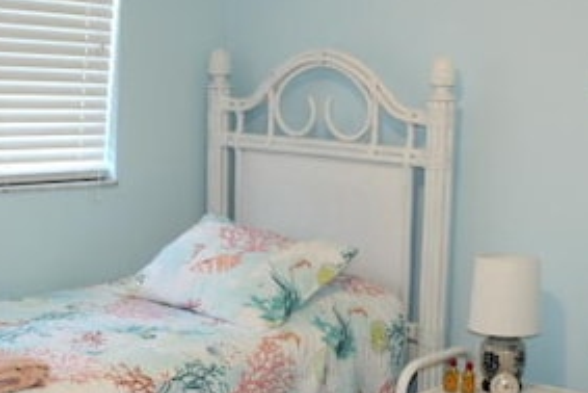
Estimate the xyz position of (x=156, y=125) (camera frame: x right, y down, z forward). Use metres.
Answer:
(-0.49, -0.25, 3.89)

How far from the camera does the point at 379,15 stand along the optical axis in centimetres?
369

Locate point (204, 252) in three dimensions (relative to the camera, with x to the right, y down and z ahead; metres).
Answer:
(-0.28, 0.18, 3.36)

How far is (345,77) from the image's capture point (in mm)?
3762

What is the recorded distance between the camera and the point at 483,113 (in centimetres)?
344

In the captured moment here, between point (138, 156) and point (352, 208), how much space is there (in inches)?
31.6

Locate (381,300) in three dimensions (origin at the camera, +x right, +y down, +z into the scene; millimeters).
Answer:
(279, 332, 3385)

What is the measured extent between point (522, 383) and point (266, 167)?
1.28 metres

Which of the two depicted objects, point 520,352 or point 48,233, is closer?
point 520,352

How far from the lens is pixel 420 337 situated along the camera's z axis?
3474 millimetres

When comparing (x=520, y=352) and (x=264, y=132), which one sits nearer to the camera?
(x=520, y=352)

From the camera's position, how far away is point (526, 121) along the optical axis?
3.34m

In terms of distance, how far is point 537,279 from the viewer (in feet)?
10.00

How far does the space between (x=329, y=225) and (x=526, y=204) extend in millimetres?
706

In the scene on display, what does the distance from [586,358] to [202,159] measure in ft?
5.34

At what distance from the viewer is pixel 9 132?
3.49 meters

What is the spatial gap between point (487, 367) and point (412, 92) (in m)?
1.02

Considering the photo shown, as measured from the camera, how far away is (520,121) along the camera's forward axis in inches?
132

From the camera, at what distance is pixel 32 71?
3.52 meters

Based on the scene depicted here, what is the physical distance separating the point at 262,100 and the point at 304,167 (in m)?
0.32
